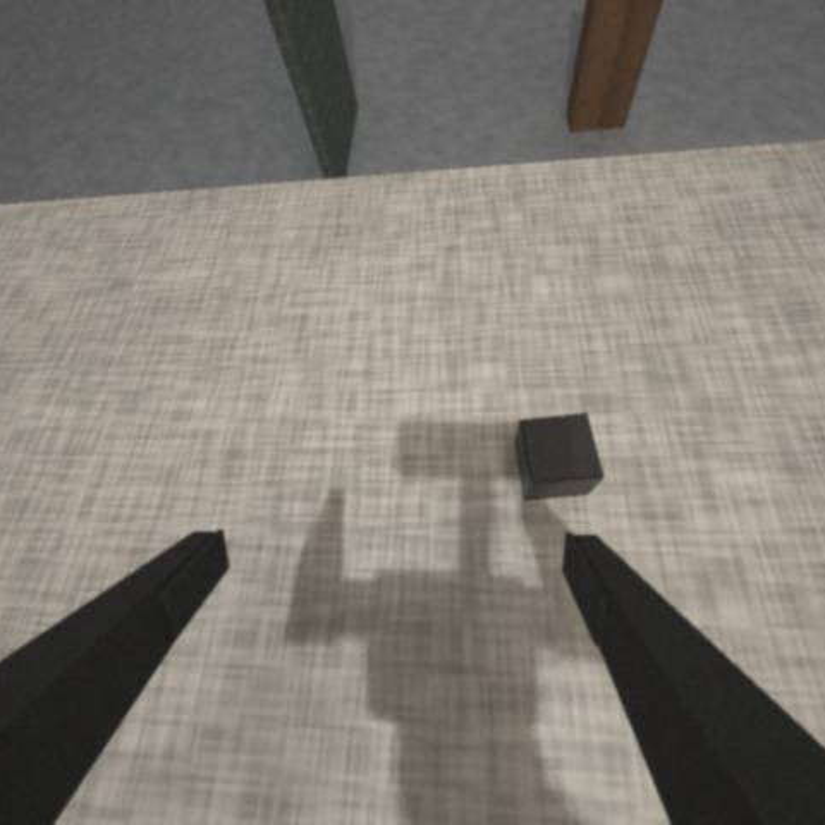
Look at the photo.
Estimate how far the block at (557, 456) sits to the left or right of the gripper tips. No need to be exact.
I'd say 6 centimeters right.
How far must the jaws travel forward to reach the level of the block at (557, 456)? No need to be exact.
The block at (557, 456) is 7 centimeters ahead.
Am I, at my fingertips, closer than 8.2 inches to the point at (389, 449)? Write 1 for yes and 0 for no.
1
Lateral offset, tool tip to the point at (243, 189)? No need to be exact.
Probably 13 centimeters left.
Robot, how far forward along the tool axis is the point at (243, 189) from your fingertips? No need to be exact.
The point at (243, 189): 25 centimeters.
